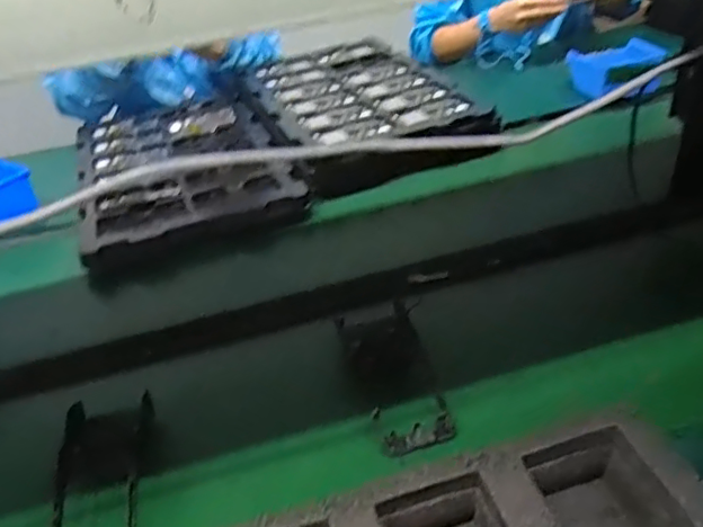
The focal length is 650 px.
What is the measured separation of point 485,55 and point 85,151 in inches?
32.96

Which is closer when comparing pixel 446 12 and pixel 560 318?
pixel 560 318

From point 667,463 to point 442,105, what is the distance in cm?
73.9

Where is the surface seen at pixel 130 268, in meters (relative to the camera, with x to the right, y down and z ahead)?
(-0.302, 0.007, 0.889)

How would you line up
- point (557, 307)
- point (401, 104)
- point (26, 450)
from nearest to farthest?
1. point (26, 450)
2. point (557, 307)
3. point (401, 104)

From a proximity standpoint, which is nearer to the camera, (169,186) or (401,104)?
(169,186)

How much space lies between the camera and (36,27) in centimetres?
25.9

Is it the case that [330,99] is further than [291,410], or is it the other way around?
[330,99]

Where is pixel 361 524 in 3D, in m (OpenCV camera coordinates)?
(0.007, 0.182, 0.456)

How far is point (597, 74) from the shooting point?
1.150 meters

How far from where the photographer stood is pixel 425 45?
57.52 inches

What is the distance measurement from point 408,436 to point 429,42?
3.532 feet

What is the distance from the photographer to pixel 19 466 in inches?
30.44

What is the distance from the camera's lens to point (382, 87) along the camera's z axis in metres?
1.205

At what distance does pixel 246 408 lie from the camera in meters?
0.829

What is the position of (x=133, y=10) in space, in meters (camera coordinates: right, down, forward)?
(-0.090, -0.104, 0.269)

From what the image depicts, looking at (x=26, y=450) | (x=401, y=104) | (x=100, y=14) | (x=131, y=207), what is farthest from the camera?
(x=401, y=104)

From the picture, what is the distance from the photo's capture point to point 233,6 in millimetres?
281

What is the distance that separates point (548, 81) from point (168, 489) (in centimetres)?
103.1

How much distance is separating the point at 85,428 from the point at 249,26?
0.463 metres

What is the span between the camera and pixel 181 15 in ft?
0.908

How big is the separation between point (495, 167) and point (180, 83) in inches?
31.57

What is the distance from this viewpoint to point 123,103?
1407 mm
